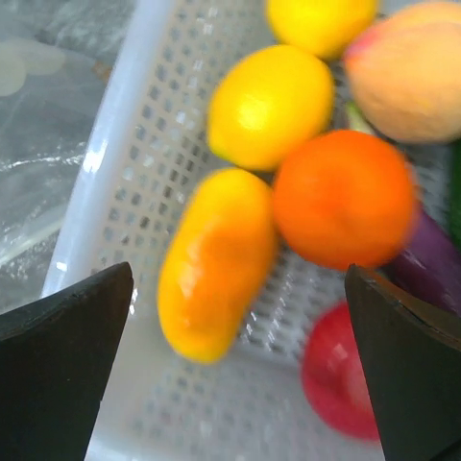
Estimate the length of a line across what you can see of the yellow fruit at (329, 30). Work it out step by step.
True size ≈ 5.4 cm
Edge pixels: (273, 30), (362, 30)
Apparent size = 362 - 273 = 89 px
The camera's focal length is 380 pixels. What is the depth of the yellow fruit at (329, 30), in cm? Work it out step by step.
Distance from the camera = focal length * true size / apparent size = 380 * 5.4 / 89 = 23.1 cm
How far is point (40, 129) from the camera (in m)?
0.281
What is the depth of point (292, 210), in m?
0.200
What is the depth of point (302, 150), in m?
0.208
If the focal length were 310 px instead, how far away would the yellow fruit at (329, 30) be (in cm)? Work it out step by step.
Distance from the camera = focal length * true size / apparent size = 310 * 5.4 / 89 = 18.8 cm
